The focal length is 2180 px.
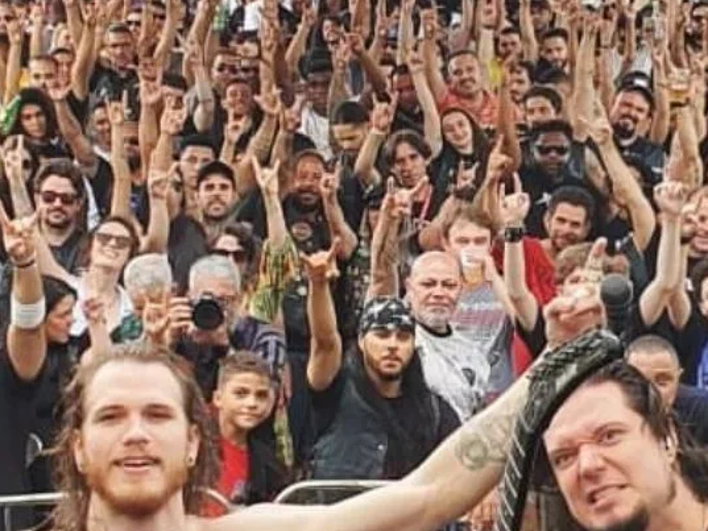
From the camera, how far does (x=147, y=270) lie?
667 cm

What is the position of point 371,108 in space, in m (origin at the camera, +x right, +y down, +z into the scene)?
(0.08, -0.70, 9.74)

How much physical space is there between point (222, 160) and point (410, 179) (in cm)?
72

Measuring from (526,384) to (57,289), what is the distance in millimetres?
3143

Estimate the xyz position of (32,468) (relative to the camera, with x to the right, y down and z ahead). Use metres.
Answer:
(-0.82, 0.52, 5.59)

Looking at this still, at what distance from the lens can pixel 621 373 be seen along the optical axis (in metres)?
3.32

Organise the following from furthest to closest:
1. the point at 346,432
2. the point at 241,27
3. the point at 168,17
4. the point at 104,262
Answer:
the point at 241,27 → the point at 168,17 → the point at 104,262 → the point at 346,432

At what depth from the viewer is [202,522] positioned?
360 centimetres

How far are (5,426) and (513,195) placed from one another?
8.20ft

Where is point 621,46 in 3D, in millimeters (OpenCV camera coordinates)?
(1491, -1220, 12127)

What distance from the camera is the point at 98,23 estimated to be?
37.9 ft

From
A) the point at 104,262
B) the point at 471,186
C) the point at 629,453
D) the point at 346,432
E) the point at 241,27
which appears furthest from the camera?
the point at 241,27

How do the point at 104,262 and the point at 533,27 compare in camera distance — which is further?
the point at 533,27

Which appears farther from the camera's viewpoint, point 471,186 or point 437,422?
point 471,186

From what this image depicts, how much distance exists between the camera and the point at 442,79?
10685 mm

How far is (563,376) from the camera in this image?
318 cm

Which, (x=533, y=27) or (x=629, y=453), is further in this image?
(x=533, y=27)

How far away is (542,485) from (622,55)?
8.34 m

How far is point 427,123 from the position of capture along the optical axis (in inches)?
384

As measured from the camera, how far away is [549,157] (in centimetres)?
885

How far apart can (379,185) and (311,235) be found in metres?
0.99

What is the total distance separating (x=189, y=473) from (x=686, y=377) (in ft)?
9.38

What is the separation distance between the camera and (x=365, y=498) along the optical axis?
3644 mm
